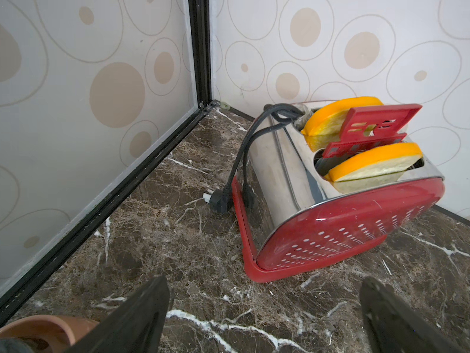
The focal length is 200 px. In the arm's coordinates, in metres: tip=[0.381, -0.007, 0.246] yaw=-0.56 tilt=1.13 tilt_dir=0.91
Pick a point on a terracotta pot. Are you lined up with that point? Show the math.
Terracotta pot: pixel (61, 331)
Going straight down, the gripper lands at: (227, 319)
Gap right in the picture ~ -0.157 m
Gap up in the picture ~ -0.016 m
Picture right, in the arm's axes = (cos(yaw), sin(yaw)) = (cos(-0.56), sin(-0.56)) = (0.847, -0.531)
Picture up, in the arm's axes = (-sin(yaw), cos(yaw)) = (0.531, 0.847)
Move = gap right * picture right + gap up * picture up = -0.157 * (0.847, -0.531) + (-0.016) * (0.531, 0.847) = (-0.141, 0.070) m
Target = tip + move = (0.381, -0.007) + (-0.141, 0.070) = (0.240, 0.063) m
Length of the move = sqrt((-0.141)**2 + 0.070**2) = 0.157 m
Lined up (within 0.02 m)? 0.157 >= 0.02, so no
